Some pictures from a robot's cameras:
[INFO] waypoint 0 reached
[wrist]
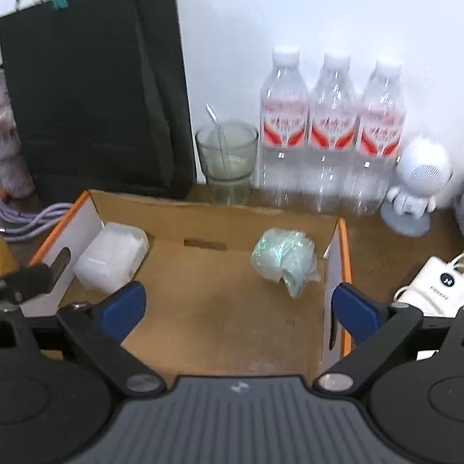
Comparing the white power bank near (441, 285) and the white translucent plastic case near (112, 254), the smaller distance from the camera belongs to the white power bank.
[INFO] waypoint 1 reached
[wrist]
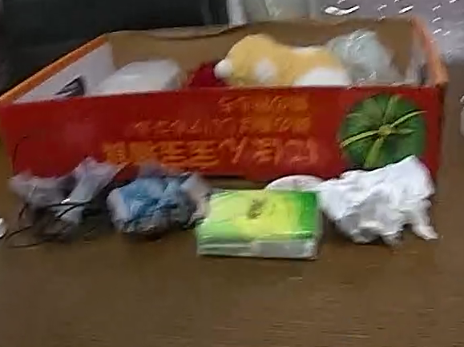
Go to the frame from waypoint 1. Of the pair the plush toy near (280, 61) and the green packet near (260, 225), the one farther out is the plush toy.
